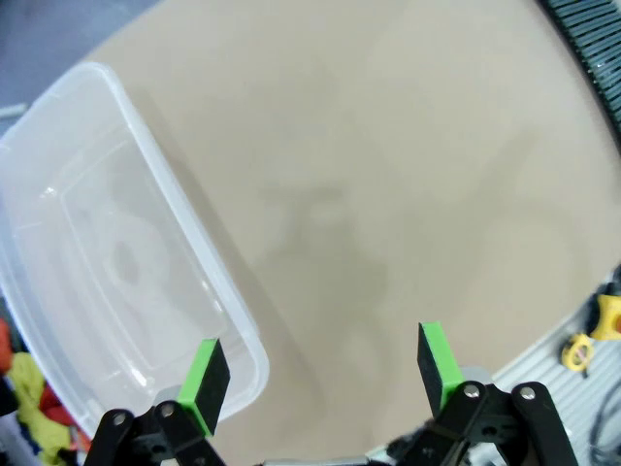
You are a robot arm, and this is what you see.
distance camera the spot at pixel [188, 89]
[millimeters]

~342 mm.

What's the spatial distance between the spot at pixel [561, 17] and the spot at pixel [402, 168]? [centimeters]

~32.5 cm.

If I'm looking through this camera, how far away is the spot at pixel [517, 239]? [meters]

~0.346 m.

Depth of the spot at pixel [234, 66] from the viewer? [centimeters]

~34.0 cm.

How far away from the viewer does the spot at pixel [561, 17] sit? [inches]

~12.2 in.

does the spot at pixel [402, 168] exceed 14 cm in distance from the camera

Yes.

